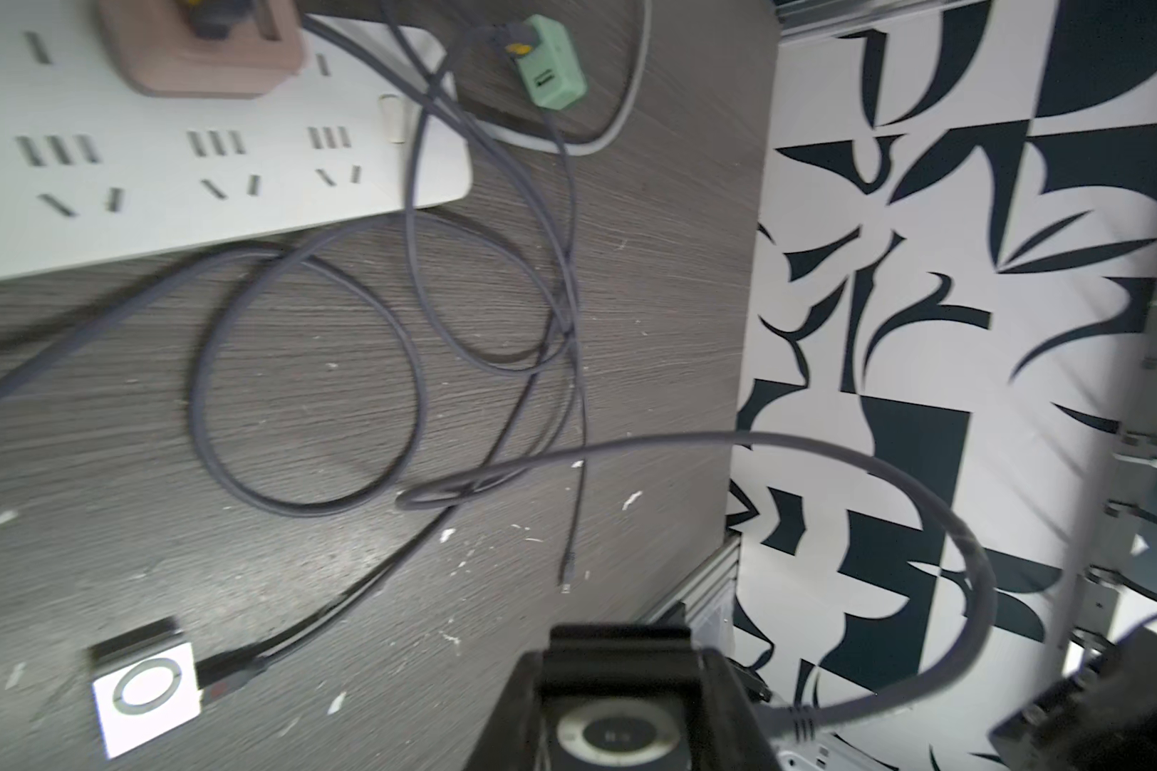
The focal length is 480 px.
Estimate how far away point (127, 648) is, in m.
0.20
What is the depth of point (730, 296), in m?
0.66
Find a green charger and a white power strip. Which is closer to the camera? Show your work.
Green charger: at (549, 66), depth ≈ 29.0 cm
White power strip: at (69, 170), depth ≈ 14.8 cm
Depths: 14.8 < 29.0
Closer to the camera: white power strip
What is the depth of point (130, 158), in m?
0.16
